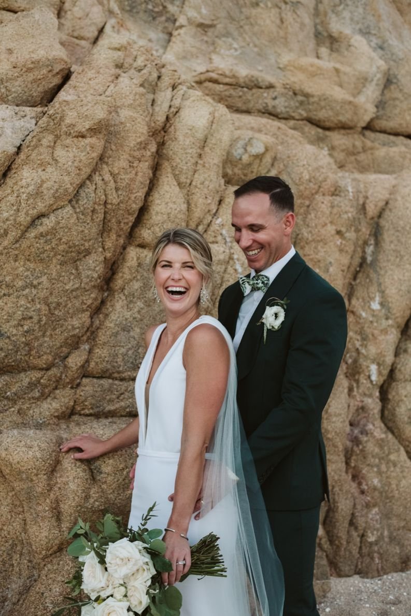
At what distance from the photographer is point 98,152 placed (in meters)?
5.35

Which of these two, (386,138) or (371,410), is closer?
(371,410)

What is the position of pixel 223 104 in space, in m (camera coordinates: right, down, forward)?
(0.20, -2.35, 7.07)

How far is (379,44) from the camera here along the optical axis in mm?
8406

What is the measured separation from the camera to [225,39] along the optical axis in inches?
308

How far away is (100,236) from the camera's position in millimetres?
5543

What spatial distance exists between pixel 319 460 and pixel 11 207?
316 cm

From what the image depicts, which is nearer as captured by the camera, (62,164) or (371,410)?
(62,164)

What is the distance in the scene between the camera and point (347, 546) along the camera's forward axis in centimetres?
644

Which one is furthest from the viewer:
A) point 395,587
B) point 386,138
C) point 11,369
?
point 386,138

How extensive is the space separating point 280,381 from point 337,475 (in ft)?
9.37

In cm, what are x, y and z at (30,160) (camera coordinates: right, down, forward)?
(-148, -124, 515)

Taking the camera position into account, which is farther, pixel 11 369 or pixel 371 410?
pixel 371 410

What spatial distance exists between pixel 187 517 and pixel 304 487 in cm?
98

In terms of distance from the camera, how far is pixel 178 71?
20.9 ft

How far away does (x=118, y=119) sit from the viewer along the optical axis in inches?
222

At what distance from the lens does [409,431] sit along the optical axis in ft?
22.3

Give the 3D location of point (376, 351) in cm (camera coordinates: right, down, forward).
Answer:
(191, 48, 685)

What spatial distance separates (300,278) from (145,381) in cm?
127

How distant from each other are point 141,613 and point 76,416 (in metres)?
2.58

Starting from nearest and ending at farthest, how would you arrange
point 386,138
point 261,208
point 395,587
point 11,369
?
point 261,208 → point 11,369 → point 395,587 → point 386,138

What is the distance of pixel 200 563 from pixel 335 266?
4068 millimetres

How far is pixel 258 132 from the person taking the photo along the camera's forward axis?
7.17 metres
